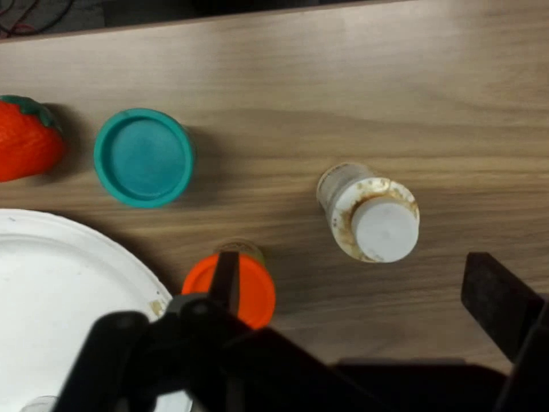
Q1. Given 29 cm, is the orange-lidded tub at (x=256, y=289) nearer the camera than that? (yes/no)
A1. yes

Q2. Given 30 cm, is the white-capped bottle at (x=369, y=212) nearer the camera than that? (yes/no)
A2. yes

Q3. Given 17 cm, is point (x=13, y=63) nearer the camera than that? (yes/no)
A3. no

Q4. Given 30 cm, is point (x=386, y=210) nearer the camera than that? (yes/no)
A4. yes

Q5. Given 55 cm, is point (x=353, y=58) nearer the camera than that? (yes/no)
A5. yes

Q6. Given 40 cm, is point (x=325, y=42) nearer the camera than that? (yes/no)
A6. yes

